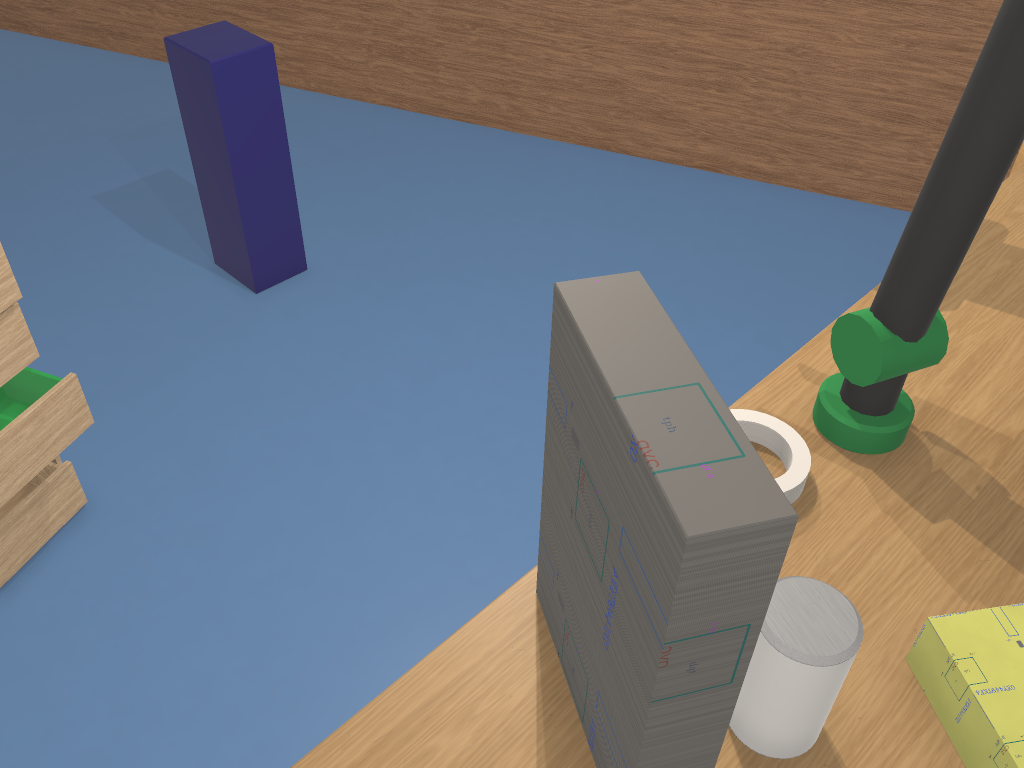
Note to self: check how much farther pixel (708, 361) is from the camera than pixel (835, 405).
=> about 4.9 ft
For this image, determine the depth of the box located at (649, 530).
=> about 1.4 ft
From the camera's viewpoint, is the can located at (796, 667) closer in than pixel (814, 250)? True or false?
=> true
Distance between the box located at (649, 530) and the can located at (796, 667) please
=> about 0.6 ft
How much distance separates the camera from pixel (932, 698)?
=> about 2.2 ft
